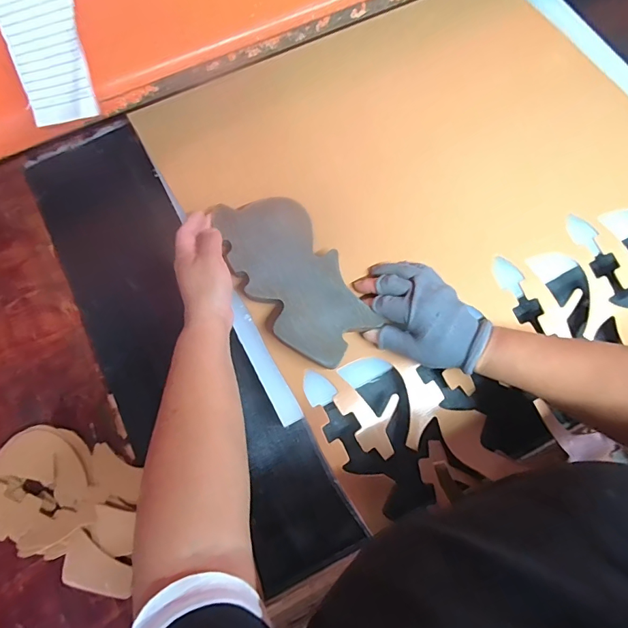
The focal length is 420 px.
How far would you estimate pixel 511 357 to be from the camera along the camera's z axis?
37.4cm

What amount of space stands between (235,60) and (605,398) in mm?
510

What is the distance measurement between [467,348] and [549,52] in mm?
455

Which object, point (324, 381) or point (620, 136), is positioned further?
point (620, 136)

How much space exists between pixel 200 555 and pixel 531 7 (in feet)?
2.469

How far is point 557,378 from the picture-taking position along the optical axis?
351mm

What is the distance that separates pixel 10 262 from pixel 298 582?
49.6 cm

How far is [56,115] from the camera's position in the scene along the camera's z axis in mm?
385

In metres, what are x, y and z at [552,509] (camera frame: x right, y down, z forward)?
(0.132, 0.108, 0.236)

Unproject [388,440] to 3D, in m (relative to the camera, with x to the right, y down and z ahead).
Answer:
(0.076, 0.128, 0.431)

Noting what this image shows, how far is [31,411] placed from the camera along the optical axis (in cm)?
46.7

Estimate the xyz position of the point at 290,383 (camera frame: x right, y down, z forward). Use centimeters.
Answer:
(-2.4, 7.2, 43.9)

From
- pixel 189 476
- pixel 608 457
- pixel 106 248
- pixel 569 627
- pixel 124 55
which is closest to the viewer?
pixel 569 627

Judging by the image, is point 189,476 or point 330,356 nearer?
point 189,476

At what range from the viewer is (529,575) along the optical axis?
7.93 inches

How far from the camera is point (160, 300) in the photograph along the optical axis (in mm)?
496

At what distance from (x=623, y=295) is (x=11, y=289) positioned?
0.708 m

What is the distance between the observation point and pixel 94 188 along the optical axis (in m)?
0.535

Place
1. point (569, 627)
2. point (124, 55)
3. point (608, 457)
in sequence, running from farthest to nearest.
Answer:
point (124, 55), point (608, 457), point (569, 627)

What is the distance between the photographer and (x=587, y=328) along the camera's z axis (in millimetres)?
459

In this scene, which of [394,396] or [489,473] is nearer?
[489,473]

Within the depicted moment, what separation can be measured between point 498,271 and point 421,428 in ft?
0.627

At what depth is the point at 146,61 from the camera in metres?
0.468
